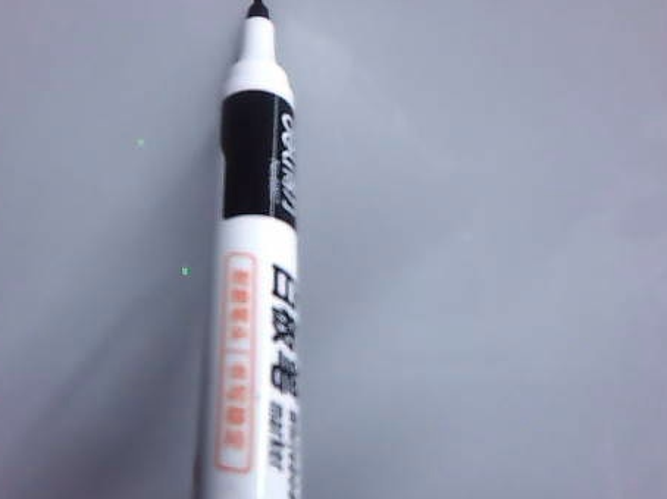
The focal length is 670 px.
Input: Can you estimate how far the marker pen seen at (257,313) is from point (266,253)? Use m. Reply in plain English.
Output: Straight-line distance, point (266,253) to the marker pen seen at (257,313): 0.010 m.
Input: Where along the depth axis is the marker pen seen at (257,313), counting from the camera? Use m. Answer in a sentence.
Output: The marker pen seen at (257,313) is at a depth of 0.095 m.
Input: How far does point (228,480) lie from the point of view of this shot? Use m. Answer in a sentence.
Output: The estimated depth of point (228,480) from the camera is 0.084 m.
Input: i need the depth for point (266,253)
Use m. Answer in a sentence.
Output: The distance between the lens and point (266,253) is 0.101 m.
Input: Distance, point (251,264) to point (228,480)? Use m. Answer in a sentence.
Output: Point (251,264) and point (228,480) are 0.031 m apart.
